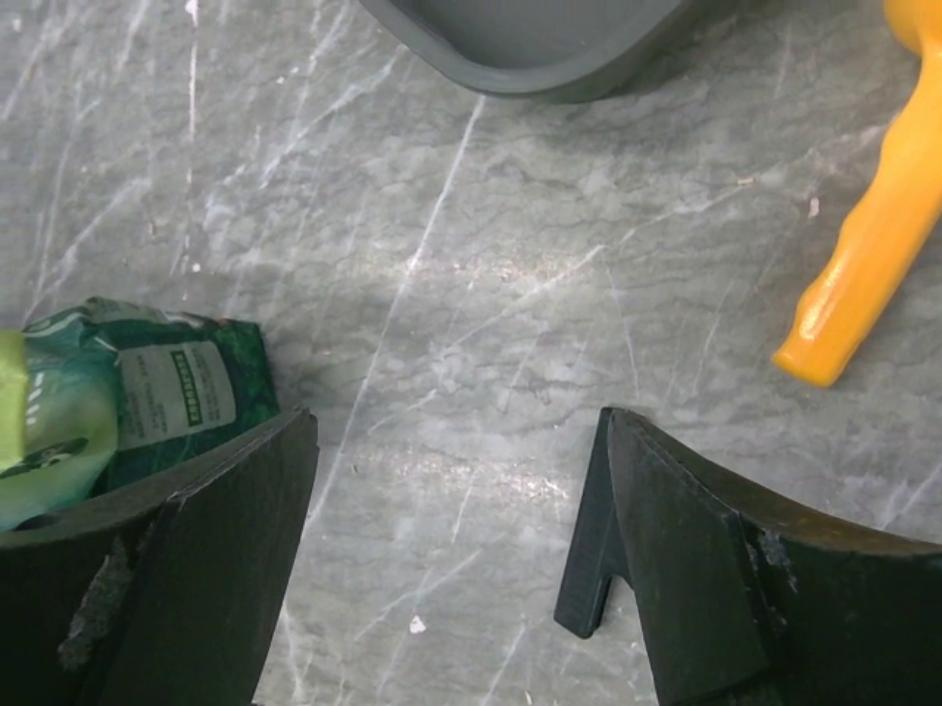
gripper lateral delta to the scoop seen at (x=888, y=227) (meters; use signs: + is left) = -0.139
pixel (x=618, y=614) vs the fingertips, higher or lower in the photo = lower
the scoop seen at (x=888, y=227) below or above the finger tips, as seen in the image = above
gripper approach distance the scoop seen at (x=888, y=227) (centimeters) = 7.2
